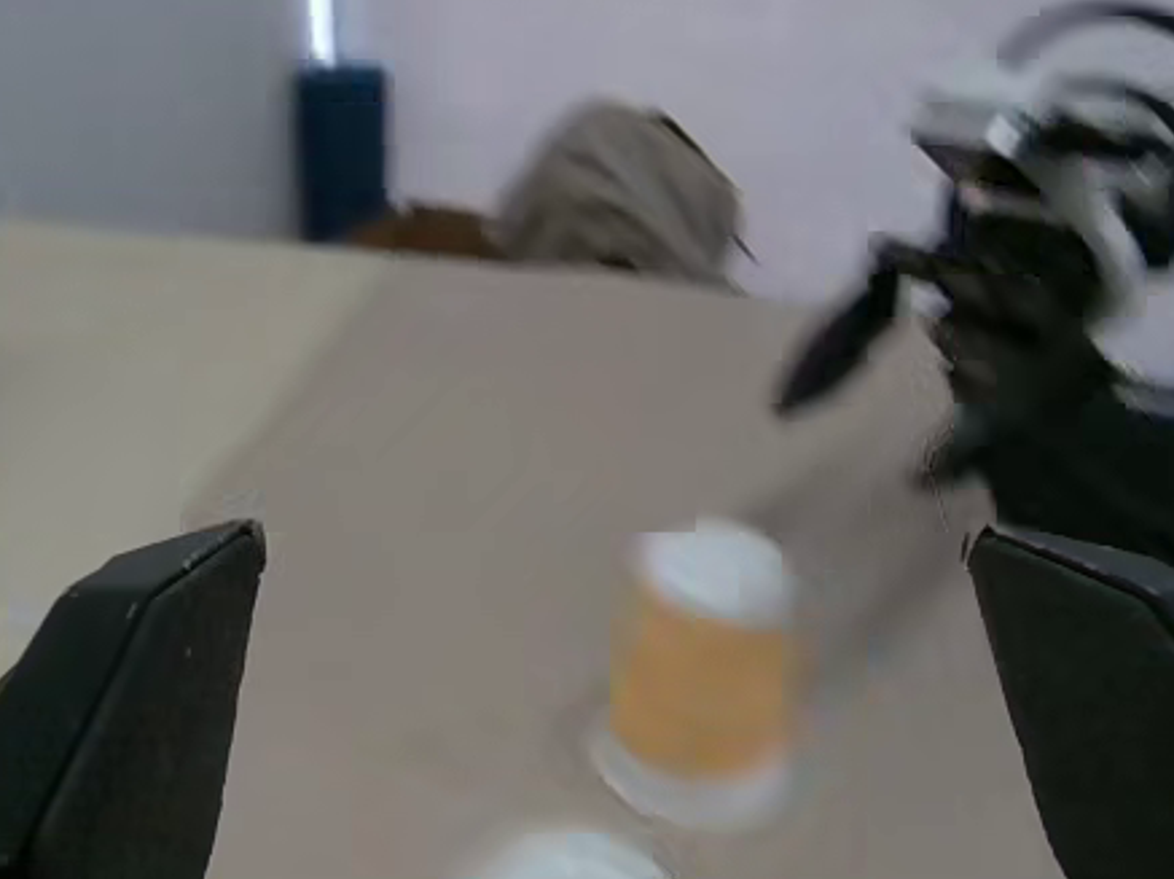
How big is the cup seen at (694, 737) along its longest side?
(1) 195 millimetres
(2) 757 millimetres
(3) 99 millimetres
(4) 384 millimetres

3

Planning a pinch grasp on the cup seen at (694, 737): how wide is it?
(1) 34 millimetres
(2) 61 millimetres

2

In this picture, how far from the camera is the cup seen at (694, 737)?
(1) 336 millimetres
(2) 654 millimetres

1

